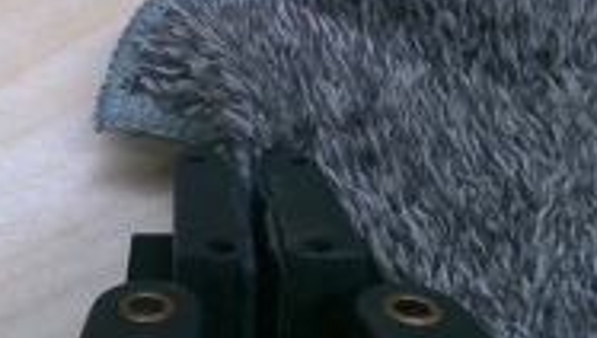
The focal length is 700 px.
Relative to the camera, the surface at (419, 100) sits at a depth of 5.1 inches.
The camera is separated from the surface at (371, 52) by 5.2 inches.
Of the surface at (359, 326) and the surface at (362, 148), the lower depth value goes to the surface at (359, 326).
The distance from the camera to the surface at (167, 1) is 4.6 inches.
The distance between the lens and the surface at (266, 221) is 3.5 inches.
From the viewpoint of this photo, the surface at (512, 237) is 4.5 inches away.
